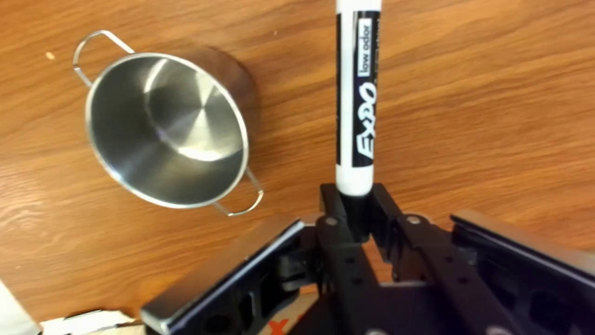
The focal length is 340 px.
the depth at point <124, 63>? 186 mm or so.
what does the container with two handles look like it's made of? shiny metal, probably stainless steel
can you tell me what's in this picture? a black robot gripper is holding an expo marker, with a shiny two-handled pot beside it on a wood-grain surface.
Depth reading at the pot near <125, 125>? Approximately 232 mm.
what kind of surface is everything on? a brown wood-grain surface
